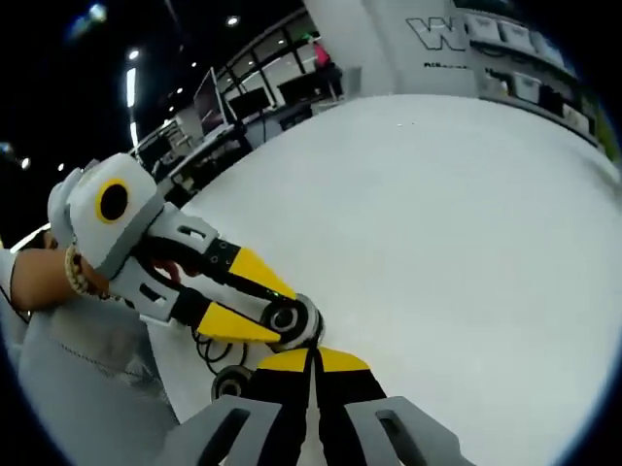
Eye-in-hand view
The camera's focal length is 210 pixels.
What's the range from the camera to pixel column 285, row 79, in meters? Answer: 2.815
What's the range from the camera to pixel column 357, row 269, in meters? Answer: 0.158
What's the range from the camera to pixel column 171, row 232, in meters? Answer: 0.126
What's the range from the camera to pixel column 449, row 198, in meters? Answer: 0.174
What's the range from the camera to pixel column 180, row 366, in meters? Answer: 0.142
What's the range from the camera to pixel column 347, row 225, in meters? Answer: 0.196
